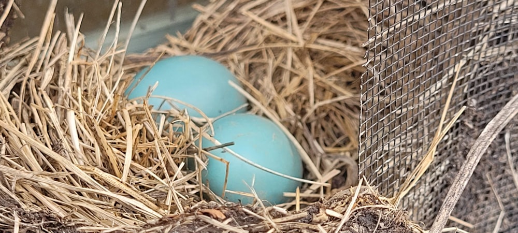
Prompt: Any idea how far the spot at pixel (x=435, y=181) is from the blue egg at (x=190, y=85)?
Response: 6 cm.

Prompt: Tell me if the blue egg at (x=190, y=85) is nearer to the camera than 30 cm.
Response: Yes.

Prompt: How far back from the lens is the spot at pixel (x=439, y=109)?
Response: 17 cm.

